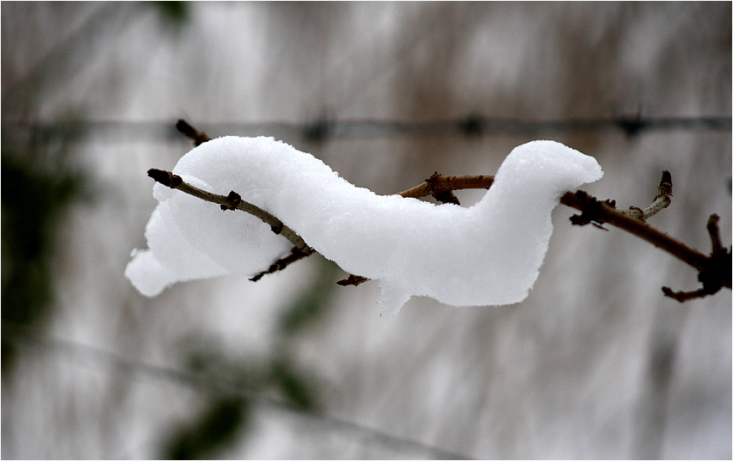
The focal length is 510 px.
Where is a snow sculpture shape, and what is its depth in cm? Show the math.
Pixel: (359, 223)
Edges: (149, 223), (551, 226)
Apparent size = √((551 − 149)² + (226 − 223)²) = 402 px
Actual size ≈ 13.8 cm
Depth = focal length × actual size / apparent size = 510 × 13.8 / 402 = 17.5 cm
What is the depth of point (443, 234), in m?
0.166
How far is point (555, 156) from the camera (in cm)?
15.7
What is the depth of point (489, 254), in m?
0.160
